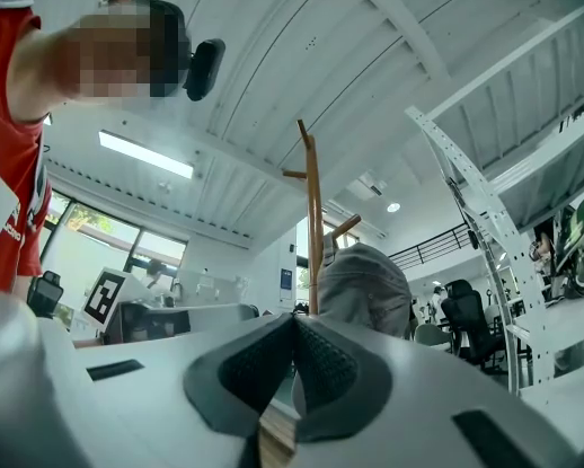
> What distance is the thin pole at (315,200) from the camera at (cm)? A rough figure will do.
38cm
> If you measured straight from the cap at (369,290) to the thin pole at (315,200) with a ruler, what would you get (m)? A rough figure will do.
0.24m
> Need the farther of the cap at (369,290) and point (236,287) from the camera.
Point (236,287)
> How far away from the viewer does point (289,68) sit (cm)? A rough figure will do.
105cm
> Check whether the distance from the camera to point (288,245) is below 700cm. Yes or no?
Yes
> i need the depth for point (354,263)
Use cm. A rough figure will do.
22cm
